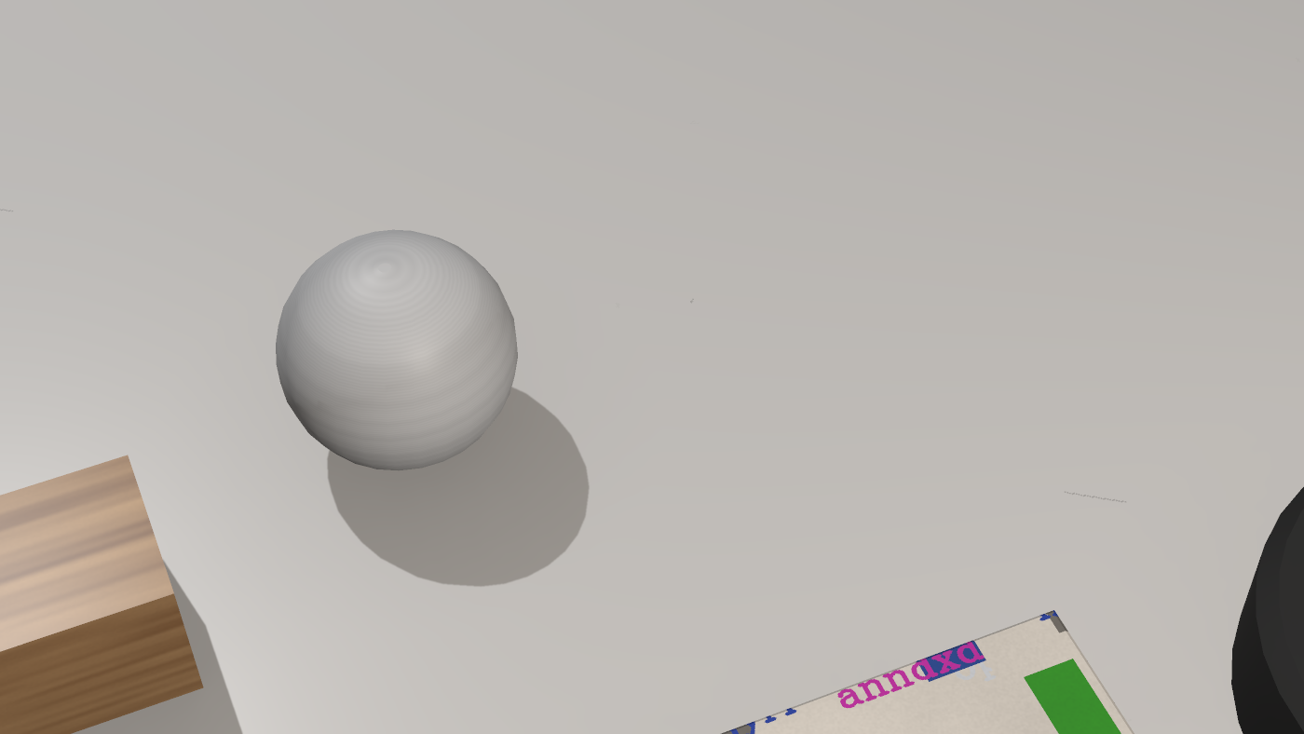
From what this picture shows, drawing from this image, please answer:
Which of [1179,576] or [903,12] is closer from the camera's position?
[1179,576]

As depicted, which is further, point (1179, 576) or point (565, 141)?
point (565, 141)

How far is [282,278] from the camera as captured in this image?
1.861ft

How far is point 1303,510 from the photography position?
471 mm

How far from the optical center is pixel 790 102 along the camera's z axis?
1.998ft

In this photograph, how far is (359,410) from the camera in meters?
0.49

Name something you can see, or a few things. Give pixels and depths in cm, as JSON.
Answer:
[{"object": "ball", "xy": [396, 350], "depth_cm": 48.4}]

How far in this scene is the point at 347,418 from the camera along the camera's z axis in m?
0.49

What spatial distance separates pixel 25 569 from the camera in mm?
462

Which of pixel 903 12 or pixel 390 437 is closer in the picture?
pixel 390 437

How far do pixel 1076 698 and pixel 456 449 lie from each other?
15.5cm

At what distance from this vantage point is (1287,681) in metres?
0.45

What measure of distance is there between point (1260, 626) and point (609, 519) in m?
0.15

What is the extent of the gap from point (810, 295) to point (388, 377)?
127 millimetres

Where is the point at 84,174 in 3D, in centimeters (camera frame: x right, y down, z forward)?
(-15.5, -5.3, 59.4)

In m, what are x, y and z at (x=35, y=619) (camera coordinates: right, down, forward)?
(-0.129, 0.053, 0.454)

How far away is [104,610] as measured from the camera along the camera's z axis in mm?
455

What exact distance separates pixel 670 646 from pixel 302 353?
0.350 feet
